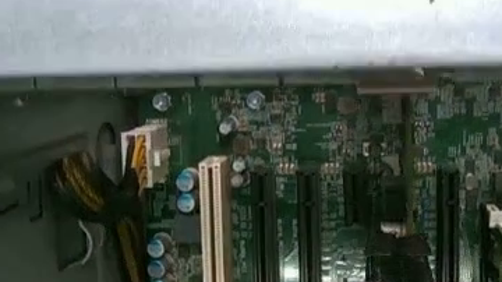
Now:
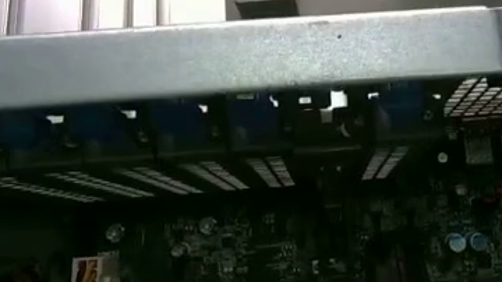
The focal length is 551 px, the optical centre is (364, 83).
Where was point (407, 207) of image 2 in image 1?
[468, 95]
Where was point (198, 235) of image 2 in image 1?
[246, 109]
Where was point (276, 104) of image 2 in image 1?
hidden
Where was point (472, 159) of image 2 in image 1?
out of view
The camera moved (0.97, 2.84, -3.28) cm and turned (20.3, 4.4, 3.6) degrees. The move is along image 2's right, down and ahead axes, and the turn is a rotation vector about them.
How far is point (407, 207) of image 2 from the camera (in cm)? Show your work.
Match in image 1: (468, 95)
Lens distortion: small
With the camera's turn undone = (468, 95) rotated by (-20.3, -4.4, -3.6) degrees = (437, 293)
Disparity in y = 293 - 207 = 86 px
Pixels from centre = 293 - 83 = 210 px
Depth = (focal length * move down - pixels from centre * move ahead) / disparity = (551 * 2.84 - 210 * (-3.28)) / 86 = (1564.84 - (-688.8)) / 86 = 2253.64 / 86 = 26.2 cm
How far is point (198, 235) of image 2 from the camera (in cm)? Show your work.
Match in image 1: (246, 109)
Lens distortion: small
With the camera's turn undone = (246, 109) rotated by (-20.3, -4.4, -3.6) degrees = (197, 330)
Disparity in y = 330 - 235 = 95 px
Pixels from centre = 330 - 83 = 247 px
Depth = (focal length * move down - pixels from centre * move ahead) / disparity = (551 * 2.84 - 247 * (-3.28)) / 95 = (1564.84 - (-810.16)) / 95 = 2375 / 95 = 25.0 cm
